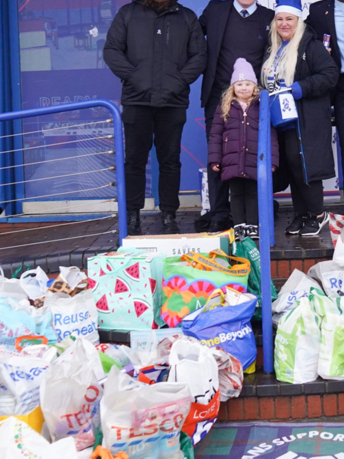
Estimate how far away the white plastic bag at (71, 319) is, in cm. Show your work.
Opposite edges: (88, 288), (88, 340)
True span ≈ 28.0 cm
Span in the image = 340 - 288 = 52 px
Focal length ≈ 810 px
Distance = focal length · true span / span in the image = 810 · 28.0 / 52 = 436.2 cm
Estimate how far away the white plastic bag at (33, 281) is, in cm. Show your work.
Opposite edges: (28, 270), (43, 297)
True span ≈ 18.0 cm
Span in the image = √((43 - 28)² + (297 - 270)²) = 31 px
Distance = focal length · true span / span in the image = 810 · 18.0 / 31 = 470.3 cm
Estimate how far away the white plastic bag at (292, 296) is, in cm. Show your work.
Opposite edges: (272, 320), (320, 286)
True span ≈ 34.2 cm
Span in the image = √((320 - 272)² + (320 - 286)²) = 59 px
Distance = focal length · true span / span in the image = 810 · 34.2 / 59 = 469.5 cm
